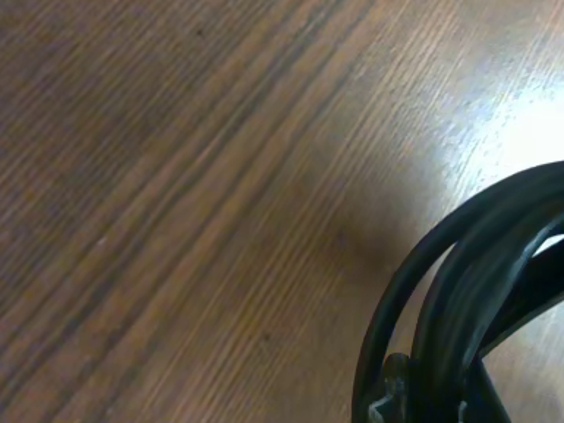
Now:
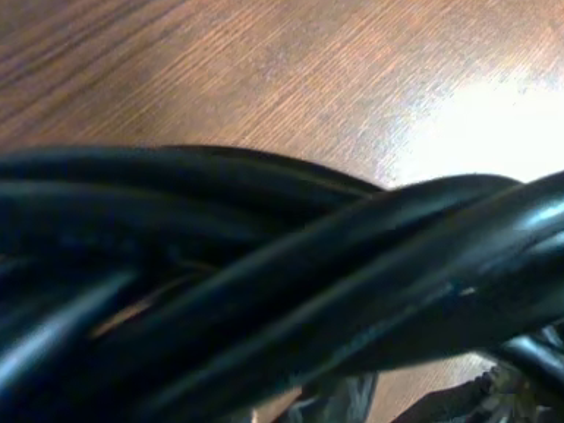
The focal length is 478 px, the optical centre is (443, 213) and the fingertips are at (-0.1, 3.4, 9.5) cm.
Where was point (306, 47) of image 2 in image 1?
[503, 59]
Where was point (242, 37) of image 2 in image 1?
[429, 65]
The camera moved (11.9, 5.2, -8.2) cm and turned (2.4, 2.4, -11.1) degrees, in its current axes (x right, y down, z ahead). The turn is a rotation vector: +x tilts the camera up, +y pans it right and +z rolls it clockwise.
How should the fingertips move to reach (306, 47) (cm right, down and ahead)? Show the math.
Same point in image 1: (503, 59)
Lens distortion: small
Without the rotation = (503, 59) rotated by (-2.4, -2.4, 11.1) degrees = (508, 94)
Shift in x = 508 - 306 = 202 px
Pixels from centre = 508 - 443 = 65 px
Depth = (focal length * move right - pixels from centre * move ahead) / shift = (478 * 11.9 - 65 * (-8.2)) / 202 = (5688.2 - (-533)) / 202 = 6221.2 / 202 = 30.8 cm
Right of the camera = (x - centre x) * depth / focal length = (306 - 443) * 30.8 / 478 = -8.8 cm
Down from the camera = (y - centre y) * depth / focal length = (47 - 213) * 30.8 / 478 = -10.7 cm
Offset = (right, down, depth) - fingertips = (-8.8, -10.7, 30.8) - (-0.1, 3.4, 9.5) = (-8.7, -14.1, 21.3) cm
Would closing now pinch that exact spot? no
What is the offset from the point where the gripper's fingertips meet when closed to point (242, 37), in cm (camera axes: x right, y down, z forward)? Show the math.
Same point in image 1: (429, 65)
Lens distortion: small
Without the rotation = (429, 65) rotated by (-2.4, -2.4, 11.1) degrees = (436, 85)
Shift in x = 436 - 242 = 194 px
Pixels from centre = 436 - 443 = -7 px
Depth = (focal length * move right - pixels from centre * move ahead) / shift = (478 * 11.9 - (-7) * (-8.2)) / 194 = (5688.2 - 57.4) / 194 = 5630.8 / 194 = 29.0 cm
Right of the camera ≈ -12.3 cm
Down from the camera ≈ -10.8 cm
Offset = (right, down, depth) - fingertips = (-12.3, -10.8, 29.0) - (-0.1, 3.4, 9.5) = (-12.2, -14.2, 19.5) cm
Would closing now pinch that exact spot? no
